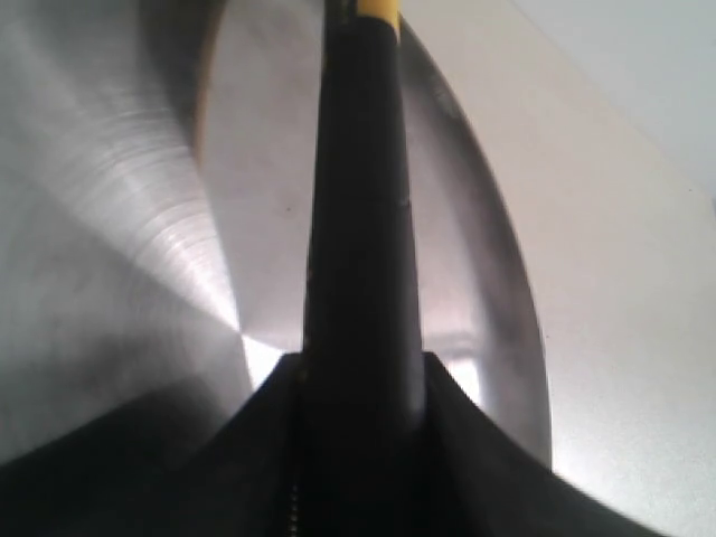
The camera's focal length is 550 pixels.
[request] How much distance separates the camera from pixel <496, 254>?
[reply] 22.5 centimetres.
[request] Depth estimate for pixel <44, 31>, please.
[reply] 11.9 centimetres.
[request] Quick one: depth of pixel <69, 206>?
[reply] 11.4 centimetres.
[request] Please compute the straight-line distance between pixel <44, 31> and pixel <222, 487>.
[reply] 10.4 centimetres.
[request] Of pixel <50, 520> and pixel <222, 487>, is the latter farther from the camera? Write 1 for yes and 0 for no.
[reply] 0
[request] Need the farther of pixel <393, 173> and pixel <517, 477> from the camera.
[reply] Pixel <393, 173>.
[request] Could you tell me how far apart pixel <517, 477> and pixel <496, 254> really are?
[reply] 15.9 centimetres.
